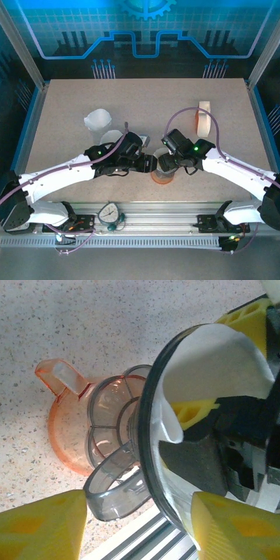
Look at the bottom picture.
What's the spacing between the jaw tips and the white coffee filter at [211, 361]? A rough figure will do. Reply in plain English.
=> It measures 8 cm.
